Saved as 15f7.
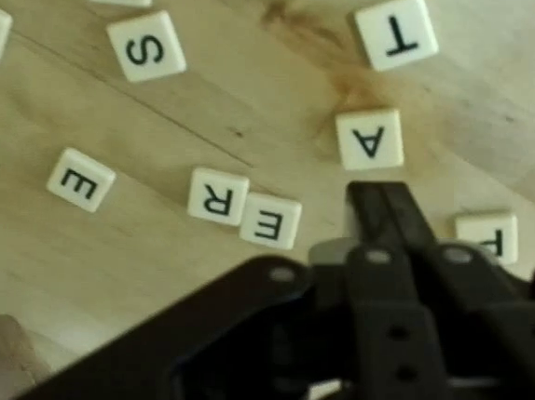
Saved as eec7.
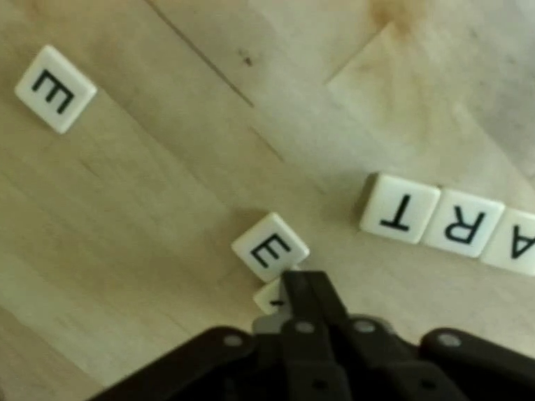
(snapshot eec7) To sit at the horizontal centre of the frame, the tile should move right.
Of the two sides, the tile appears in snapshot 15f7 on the right.
